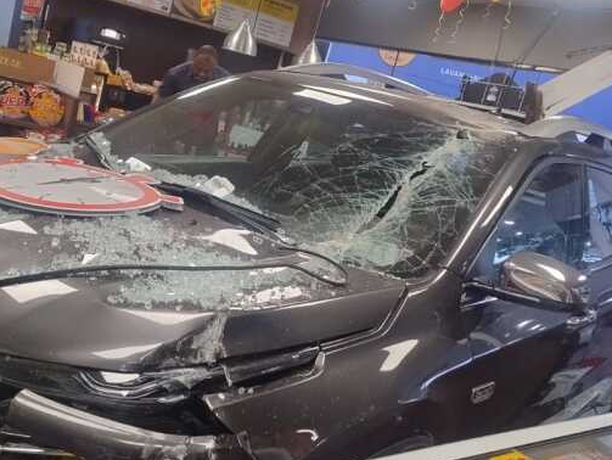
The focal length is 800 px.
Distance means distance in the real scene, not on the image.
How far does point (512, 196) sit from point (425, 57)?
9.18 meters

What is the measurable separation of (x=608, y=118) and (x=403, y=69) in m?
2.84

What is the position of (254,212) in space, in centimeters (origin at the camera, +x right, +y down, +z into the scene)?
(-15, -5, 228)

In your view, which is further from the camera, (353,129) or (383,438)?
(353,129)

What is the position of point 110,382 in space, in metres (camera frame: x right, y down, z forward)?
(-0.39, 0.30, 1.53)

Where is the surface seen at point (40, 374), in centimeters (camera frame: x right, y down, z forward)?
(-52, 28, 151)

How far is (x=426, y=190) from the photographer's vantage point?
2.42 meters

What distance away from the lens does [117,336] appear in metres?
1.57

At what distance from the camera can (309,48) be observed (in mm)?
9047

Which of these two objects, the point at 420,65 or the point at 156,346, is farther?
the point at 420,65

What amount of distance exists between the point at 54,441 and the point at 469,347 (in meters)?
1.18

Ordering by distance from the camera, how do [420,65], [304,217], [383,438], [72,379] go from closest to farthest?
[72,379], [383,438], [304,217], [420,65]

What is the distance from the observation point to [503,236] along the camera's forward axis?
95.6 inches

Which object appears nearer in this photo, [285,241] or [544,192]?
[285,241]

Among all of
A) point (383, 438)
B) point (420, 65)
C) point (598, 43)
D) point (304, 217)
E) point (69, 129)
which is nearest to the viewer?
point (383, 438)

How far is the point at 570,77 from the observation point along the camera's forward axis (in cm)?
587

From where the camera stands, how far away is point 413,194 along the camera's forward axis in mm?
2411

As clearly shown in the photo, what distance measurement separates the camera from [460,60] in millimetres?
10564

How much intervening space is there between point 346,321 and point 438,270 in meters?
0.40

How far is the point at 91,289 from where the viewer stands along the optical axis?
167cm

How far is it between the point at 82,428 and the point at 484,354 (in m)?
1.22

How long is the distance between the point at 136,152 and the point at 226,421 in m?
1.42

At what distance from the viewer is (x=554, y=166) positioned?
2765 mm
